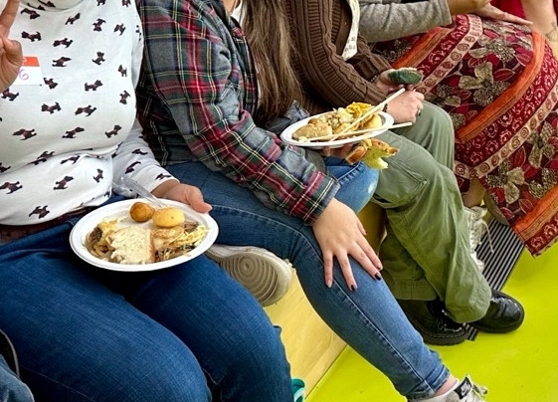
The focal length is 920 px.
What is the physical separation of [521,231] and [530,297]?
224 mm

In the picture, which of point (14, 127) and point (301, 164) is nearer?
point (14, 127)

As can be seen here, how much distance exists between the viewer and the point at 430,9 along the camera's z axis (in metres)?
2.99

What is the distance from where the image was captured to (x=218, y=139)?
2.01 meters

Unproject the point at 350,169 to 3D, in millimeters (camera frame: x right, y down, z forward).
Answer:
(172, -77, 2275)

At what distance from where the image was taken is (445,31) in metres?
3.06

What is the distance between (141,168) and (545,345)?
1.36m

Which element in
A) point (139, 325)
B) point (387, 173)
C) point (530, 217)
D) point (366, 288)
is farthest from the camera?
point (530, 217)

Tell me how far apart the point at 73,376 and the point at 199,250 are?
13.5 inches

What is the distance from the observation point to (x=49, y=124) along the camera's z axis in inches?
66.5

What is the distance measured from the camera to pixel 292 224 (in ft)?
6.66

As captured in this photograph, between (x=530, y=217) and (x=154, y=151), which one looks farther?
(x=530, y=217)

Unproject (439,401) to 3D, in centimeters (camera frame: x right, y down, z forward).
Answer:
(34, 43, 204)

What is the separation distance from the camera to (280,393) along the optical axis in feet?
5.54

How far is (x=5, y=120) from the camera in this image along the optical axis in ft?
5.35

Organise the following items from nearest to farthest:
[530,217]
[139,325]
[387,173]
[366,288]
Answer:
[139,325]
[366,288]
[387,173]
[530,217]

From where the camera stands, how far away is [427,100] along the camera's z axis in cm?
306

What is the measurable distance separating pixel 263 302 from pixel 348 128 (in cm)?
49

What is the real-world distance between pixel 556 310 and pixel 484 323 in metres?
0.28

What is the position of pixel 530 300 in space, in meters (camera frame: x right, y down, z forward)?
(0.77, 0.30, 2.95)

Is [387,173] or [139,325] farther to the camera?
[387,173]

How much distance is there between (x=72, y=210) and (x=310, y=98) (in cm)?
106

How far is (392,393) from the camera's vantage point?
2.46m
